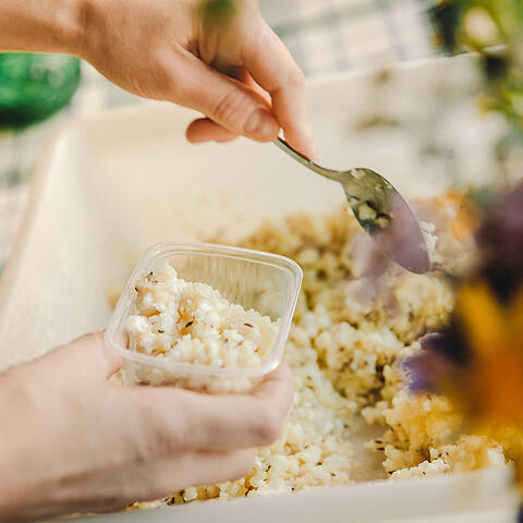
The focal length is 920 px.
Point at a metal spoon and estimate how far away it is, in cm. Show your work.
Position in the image: (377, 211)
Endpoints: (278, 138), (429, 262)
Span in the image = √((429 − 278)² + (262 − 138)²) = 195 px
Physical span ≈ 8.8 cm
Depth = focal length × physical span / span in the image = 920 × 8.8 / 195 = 41.5 cm
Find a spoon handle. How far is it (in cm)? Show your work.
Position in the image: (305, 160)
Endpoints: (275, 141), (338, 180)
Span in the image = √((338 − 275)² + (180 − 141)²) = 74 px
Physical span ≈ 3.6 cm
Depth = focal length × physical span / span in the image = 920 × 3.6 / 74 = 44.8 cm
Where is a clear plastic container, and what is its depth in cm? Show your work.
Position in the image: (236, 287)
Endpoints: (123, 365), (295, 265)
Span in the image = √((295 − 123)² + (365 − 265)²) = 199 px
Physical span ≈ 8.8 cm
Depth = focal length × physical span / span in the image = 920 × 8.8 / 199 = 40.7 cm
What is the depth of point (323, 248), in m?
0.50
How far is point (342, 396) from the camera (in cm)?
46.8
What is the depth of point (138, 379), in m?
0.35
